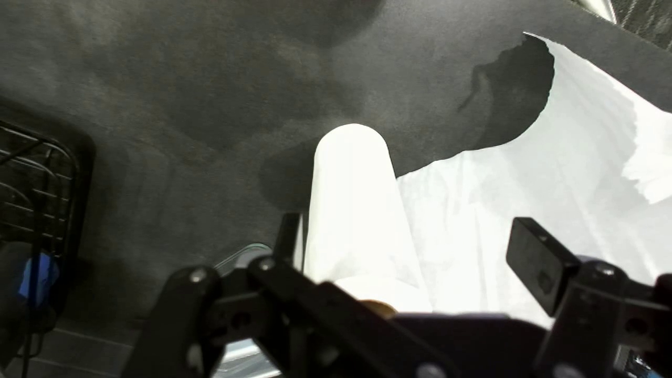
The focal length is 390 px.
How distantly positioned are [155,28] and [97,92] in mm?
87

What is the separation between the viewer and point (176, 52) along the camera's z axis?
1.120 ft

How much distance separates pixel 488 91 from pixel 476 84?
0.047 ft

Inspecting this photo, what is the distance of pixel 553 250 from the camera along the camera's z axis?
0.130m

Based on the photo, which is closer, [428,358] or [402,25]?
[428,358]

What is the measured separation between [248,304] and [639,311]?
112 millimetres

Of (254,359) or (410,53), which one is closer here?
(410,53)

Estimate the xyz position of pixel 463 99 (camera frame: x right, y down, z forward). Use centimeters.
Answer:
(12.0, -8.5, 36.5)

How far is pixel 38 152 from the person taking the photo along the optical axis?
0.341m

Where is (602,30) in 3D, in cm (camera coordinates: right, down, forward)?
(23.1, -13.8, 33.4)

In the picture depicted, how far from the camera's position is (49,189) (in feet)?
1.191

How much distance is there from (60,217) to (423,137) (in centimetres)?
36.5

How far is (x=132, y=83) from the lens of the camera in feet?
1.165

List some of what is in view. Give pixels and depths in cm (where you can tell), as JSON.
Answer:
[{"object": "dish rack", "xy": [81, 162], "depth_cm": 35.2}, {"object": "loose sheet", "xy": [556, 174]}]

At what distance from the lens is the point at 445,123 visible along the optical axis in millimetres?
377

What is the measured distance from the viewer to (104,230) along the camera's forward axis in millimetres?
439

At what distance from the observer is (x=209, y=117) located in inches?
14.64

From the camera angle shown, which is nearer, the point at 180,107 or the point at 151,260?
the point at 180,107
